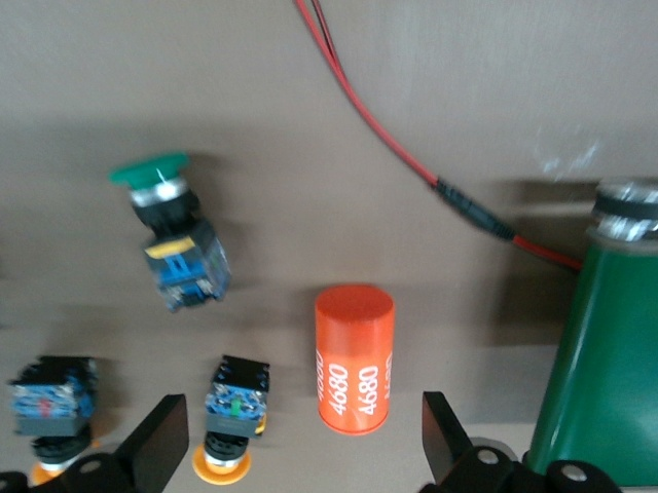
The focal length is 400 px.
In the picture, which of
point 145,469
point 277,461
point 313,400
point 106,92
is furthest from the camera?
point 277,461

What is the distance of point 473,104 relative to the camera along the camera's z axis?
0.701ft

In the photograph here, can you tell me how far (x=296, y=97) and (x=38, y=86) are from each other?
0.423 feet

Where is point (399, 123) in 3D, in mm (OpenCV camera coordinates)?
(36, -69, 215)

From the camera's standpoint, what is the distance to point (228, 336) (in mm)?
262

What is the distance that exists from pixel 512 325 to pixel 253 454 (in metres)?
0.214

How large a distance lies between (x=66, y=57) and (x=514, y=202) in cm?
25.2

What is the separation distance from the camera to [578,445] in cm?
22.1

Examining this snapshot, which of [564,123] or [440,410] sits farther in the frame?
[564,123]

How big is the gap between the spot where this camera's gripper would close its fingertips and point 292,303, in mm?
96

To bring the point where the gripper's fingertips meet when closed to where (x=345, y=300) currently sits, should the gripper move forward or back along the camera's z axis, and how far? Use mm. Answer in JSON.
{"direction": "forward", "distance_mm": 69}

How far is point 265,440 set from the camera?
0.299m

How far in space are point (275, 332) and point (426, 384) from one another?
0.381 ft

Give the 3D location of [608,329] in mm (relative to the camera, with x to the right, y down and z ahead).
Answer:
(135, 38, 193)

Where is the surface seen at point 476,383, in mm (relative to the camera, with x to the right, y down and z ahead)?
(105, 96, 288)

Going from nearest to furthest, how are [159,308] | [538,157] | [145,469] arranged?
[145,469] < [538,157] < [159,308]

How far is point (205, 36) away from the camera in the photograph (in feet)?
0.636

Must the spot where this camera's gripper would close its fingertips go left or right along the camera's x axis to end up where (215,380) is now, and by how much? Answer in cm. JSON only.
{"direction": "left", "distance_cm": 6.2}

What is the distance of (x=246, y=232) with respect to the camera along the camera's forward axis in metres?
0.235

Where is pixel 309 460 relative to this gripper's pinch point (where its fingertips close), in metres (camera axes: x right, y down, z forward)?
(-0.007, 0.101, 0.145)

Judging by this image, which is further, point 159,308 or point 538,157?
point 159,308

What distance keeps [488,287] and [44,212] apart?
26.9 centimetres

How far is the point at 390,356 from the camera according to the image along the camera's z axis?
0.765 ft

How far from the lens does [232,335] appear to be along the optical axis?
10.29 inches

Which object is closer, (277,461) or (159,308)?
(159,308)

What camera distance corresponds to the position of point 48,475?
257 millimetres

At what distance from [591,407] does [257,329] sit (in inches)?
7.75
